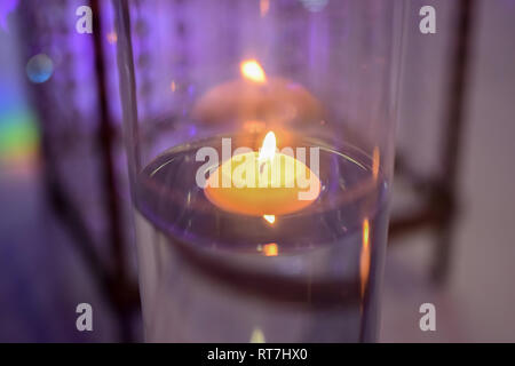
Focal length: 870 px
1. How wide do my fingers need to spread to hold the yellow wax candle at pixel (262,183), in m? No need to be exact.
0.04 m.
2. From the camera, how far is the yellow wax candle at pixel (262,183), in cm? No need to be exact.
35 cm.
